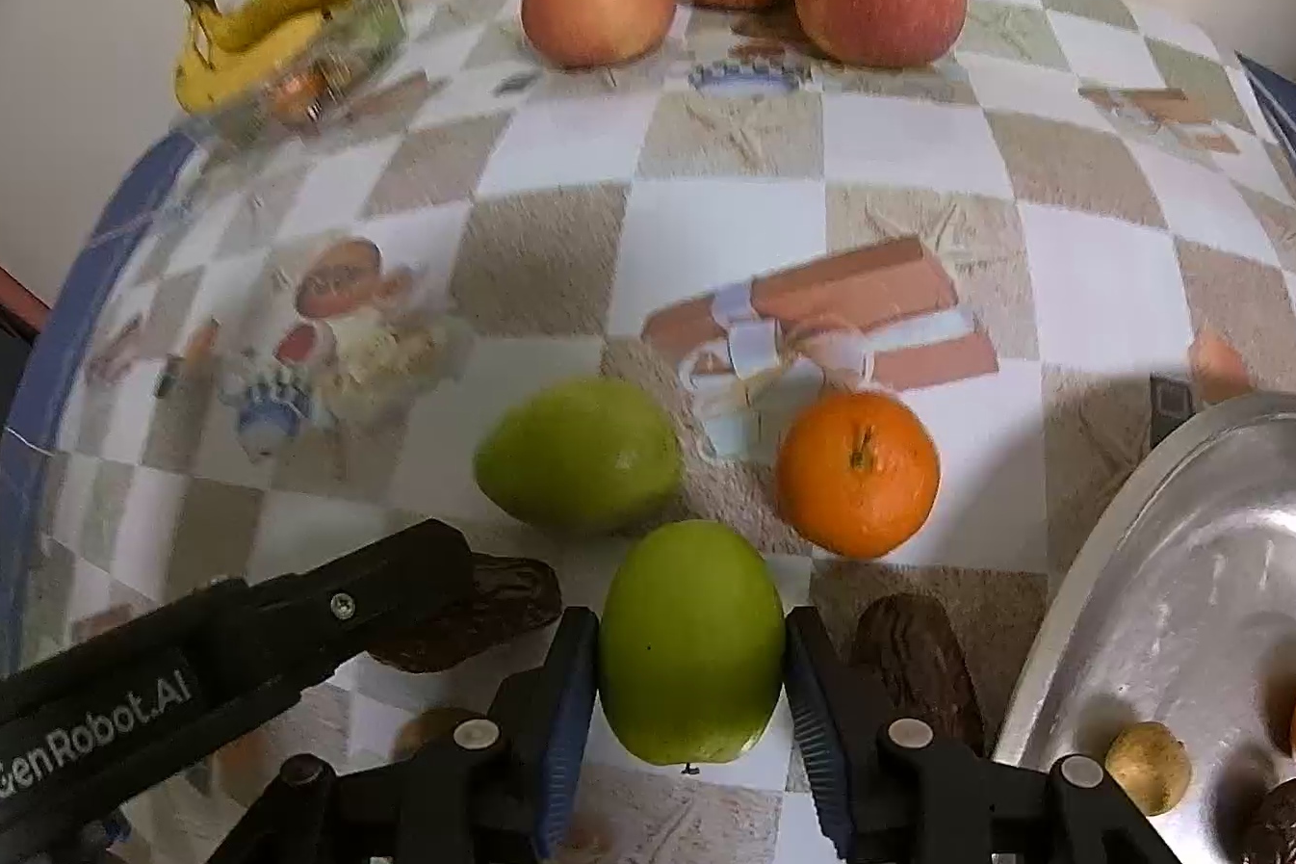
<question>Is the green fruit at (695, 612) more than 0.6in wide, edge to edge? Yes or no?</question>
<answer>Yes.</answer>
